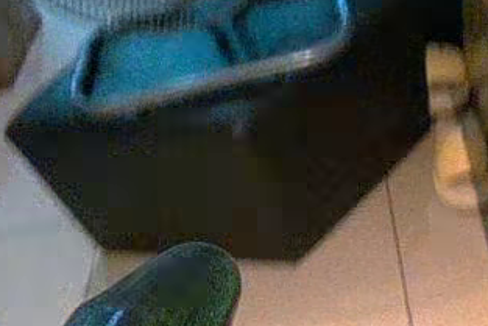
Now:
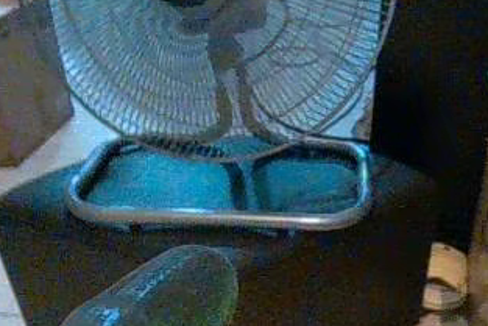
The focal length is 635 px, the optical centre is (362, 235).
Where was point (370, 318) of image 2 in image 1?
[384, 136]
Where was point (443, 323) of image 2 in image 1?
[454, 120]
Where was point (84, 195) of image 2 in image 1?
[88, 94]
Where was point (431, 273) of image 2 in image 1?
[431, 76]
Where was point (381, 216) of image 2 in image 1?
[365, 34]
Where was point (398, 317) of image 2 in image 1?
[411, 126]
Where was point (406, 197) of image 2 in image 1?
[387, 9]
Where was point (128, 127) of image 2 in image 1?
[103, 12]
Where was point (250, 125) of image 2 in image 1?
out of view
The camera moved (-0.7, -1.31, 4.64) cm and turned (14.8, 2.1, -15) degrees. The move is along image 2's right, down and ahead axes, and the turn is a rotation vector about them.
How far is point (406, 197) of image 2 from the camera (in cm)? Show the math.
Same point in image 1: (387, 9)
Lens distortion: small
Without the rotation = (387, 9) rotated by (-14.8, -2.1, 15) degrees = (397, 191)
Parallax in x = 397 - 406 = -9 px, too small to triangulate
Depth ≈ 82.8 cm
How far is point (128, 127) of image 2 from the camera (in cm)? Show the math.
Same point in image 1: (103, 12)
Lens distortion: small
Without the rotation = (103, 12) rotated by (-14.8, -2.1, 15) degrees = (137, 123)
Parallax in x = 137 - 128 = 9 px, too small to triangulate
Depth ≈ 74.6 cm
